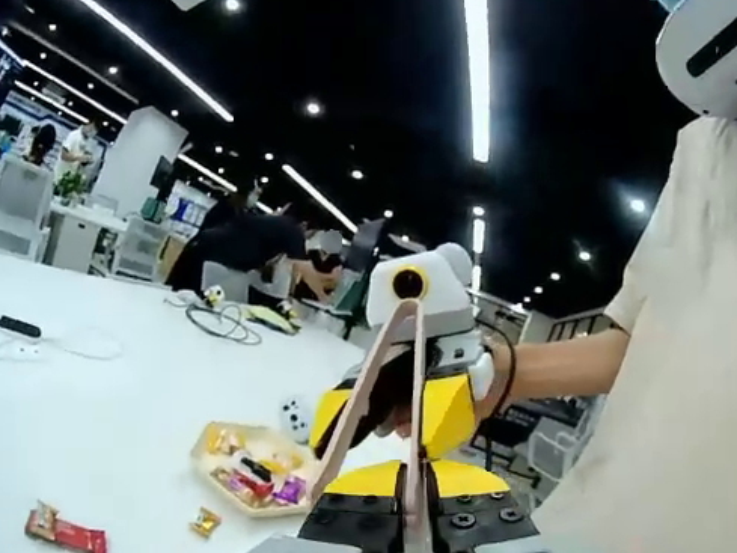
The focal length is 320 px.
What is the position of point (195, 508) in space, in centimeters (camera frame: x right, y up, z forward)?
(-21.8, -25.9, 26.1)

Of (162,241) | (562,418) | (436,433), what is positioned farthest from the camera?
(162,241)

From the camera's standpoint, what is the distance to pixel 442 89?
2472 millimetres

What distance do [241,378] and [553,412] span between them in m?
2.698

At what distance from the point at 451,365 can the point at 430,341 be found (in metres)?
0.057

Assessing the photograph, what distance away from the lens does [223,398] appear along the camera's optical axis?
577 millimetres

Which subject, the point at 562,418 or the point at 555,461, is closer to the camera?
the point at 555,461

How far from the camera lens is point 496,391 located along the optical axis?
10.02 inches

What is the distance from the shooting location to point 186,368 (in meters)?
0.624

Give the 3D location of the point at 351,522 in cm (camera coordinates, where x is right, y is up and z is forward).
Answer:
(-0.6, -5.9, 6.1)

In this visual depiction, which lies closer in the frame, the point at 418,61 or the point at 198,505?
the point at 198,505

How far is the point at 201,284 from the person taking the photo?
1502 millimetres

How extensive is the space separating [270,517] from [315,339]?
4.261 ft

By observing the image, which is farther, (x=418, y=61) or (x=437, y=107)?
(x=437, y=107)

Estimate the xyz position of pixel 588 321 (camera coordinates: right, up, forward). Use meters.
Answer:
(3.853, -0.718, 4.628)

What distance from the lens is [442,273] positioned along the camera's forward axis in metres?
0.230

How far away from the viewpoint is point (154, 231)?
259.0 cm

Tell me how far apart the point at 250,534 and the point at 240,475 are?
3.52 inches

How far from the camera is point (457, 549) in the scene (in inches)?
1.91

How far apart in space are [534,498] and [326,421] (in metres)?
2.638

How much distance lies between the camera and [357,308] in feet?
7.360

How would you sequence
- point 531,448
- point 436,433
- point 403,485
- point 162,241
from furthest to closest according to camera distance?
point 162,241 > point 531,448 > point 436,433 > point 403,485

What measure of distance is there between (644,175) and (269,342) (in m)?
3.085
